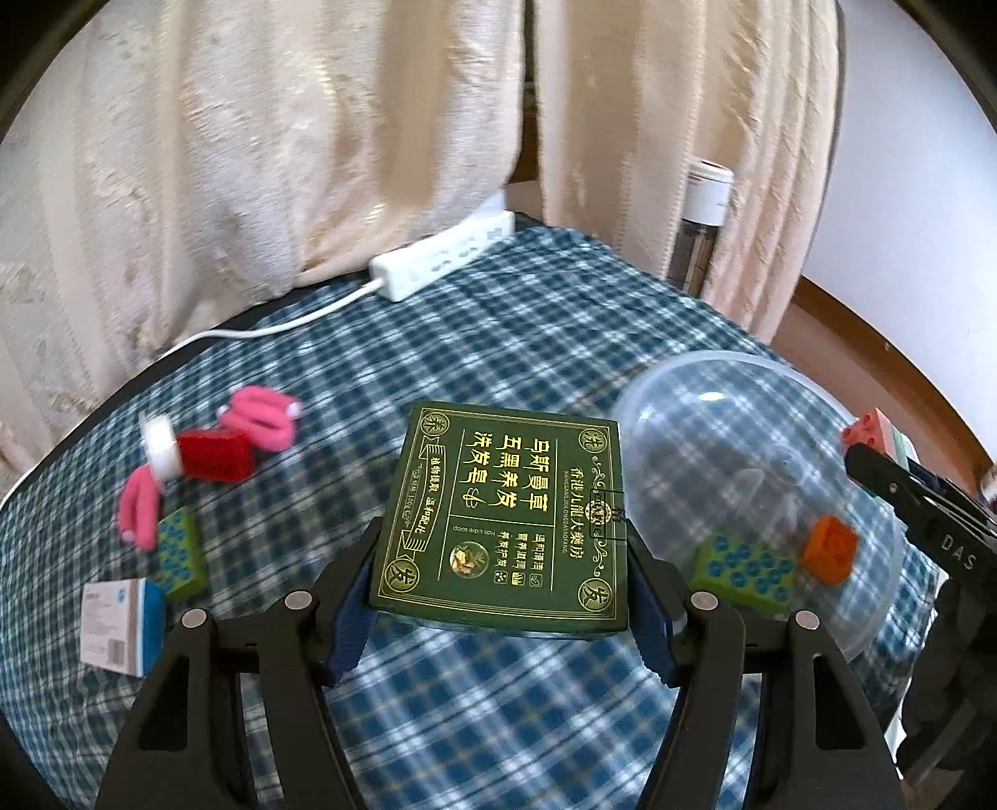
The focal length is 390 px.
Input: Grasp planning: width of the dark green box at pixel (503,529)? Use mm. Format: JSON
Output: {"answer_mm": 64}
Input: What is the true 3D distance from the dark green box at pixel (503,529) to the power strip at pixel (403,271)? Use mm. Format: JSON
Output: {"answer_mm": 316}
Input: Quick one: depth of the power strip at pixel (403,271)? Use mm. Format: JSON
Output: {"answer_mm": 343}
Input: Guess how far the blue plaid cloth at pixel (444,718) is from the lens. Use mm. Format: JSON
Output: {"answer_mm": 138}
